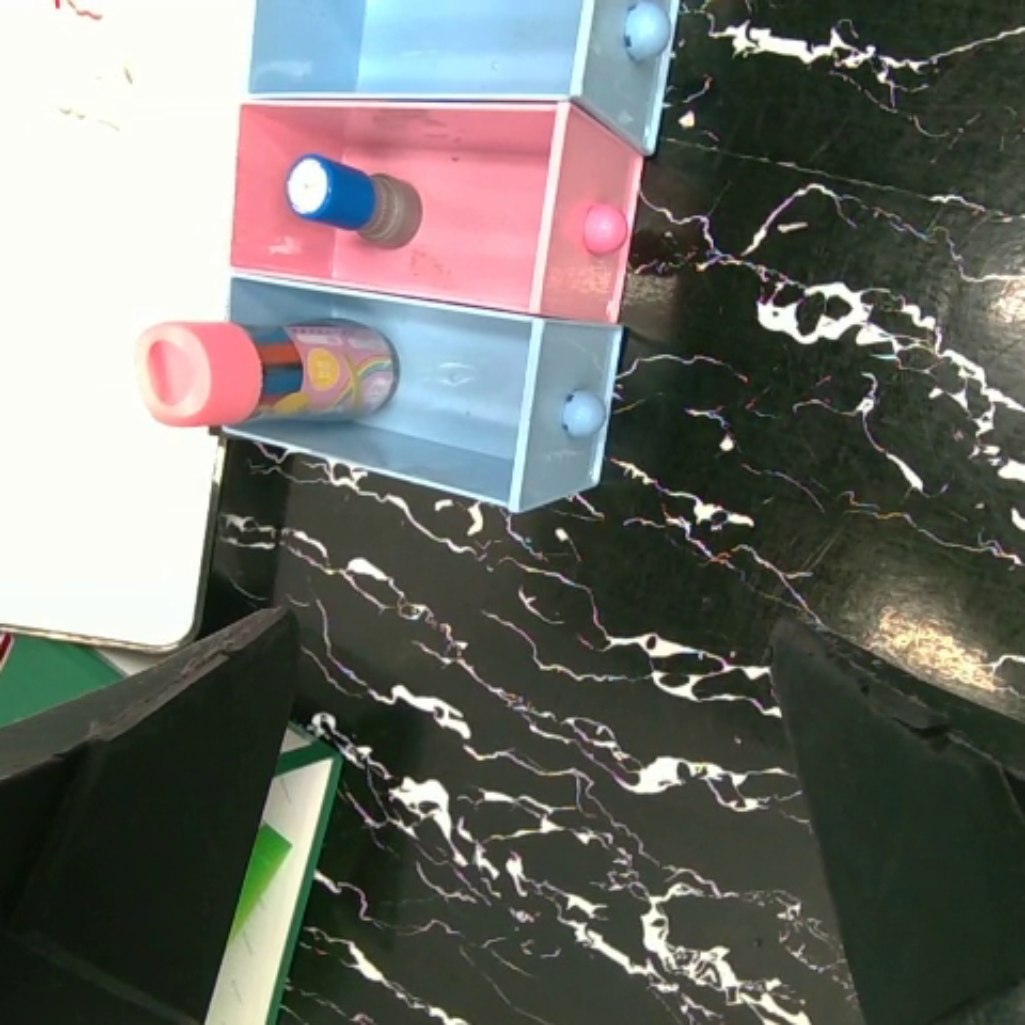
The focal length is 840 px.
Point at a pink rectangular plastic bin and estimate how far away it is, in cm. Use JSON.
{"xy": [526, 186], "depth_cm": 37.8}
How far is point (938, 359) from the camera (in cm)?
31.5
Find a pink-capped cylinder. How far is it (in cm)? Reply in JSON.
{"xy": [212, 372], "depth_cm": 32.0}
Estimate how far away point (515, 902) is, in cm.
43.7
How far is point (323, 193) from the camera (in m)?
0.353
